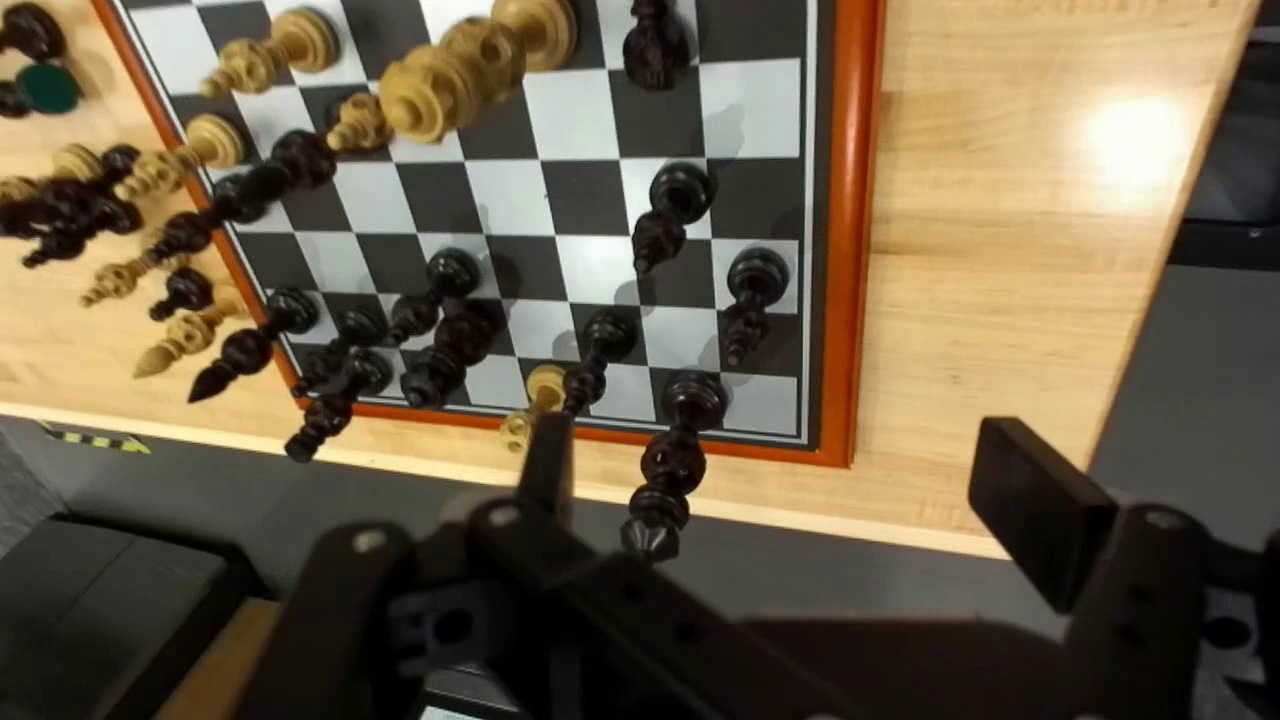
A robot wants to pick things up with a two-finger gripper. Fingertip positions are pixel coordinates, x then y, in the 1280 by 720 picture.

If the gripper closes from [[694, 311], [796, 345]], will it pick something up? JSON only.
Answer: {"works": true}

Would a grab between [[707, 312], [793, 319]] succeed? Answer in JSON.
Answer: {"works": true}

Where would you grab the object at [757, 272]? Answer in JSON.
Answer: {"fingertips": [[695, 279], [804, 349]]}

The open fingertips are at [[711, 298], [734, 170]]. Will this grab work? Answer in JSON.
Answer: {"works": false, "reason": "misses"}

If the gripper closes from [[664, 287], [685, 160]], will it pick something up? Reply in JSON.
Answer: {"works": true}

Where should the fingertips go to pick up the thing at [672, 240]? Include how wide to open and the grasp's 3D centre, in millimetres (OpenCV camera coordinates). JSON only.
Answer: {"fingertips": [[635, 164], [692, 285]], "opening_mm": 57, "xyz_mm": [9, -55, 301]}

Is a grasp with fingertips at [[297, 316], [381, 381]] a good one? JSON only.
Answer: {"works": true}

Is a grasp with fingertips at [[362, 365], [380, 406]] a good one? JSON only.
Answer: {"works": false, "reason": "finger_hits_object"}

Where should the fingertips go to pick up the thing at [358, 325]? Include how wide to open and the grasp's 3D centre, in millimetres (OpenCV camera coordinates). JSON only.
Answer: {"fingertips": [[329, 329], [347, 373]], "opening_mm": 30, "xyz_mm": [-170, -5, 410]}

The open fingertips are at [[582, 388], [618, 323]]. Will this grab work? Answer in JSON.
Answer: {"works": true}

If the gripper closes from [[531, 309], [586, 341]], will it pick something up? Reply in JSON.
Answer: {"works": false, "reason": "finger_hits_object"}

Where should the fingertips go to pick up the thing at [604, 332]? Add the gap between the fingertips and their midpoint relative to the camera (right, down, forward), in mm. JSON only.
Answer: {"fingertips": [[568, 344], [625, 371]], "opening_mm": 32, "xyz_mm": [-23, -1, 371]}

